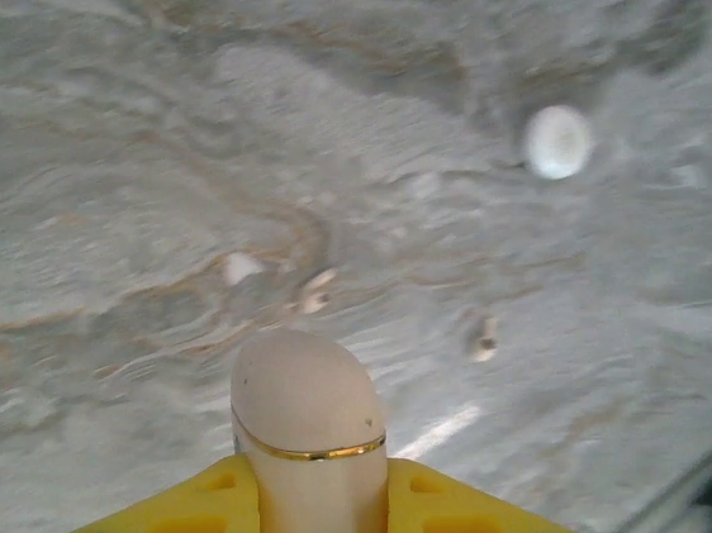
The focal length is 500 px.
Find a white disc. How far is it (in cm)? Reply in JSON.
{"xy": [559, 139], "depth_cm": 33.3}
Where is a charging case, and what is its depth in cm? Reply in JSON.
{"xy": [307, 399], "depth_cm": 7.7}
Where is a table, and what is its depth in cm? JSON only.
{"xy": [94, 190], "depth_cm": 27.0}
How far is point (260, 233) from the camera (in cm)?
29.5
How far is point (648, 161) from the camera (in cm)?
38.0
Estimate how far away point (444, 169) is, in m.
0.33
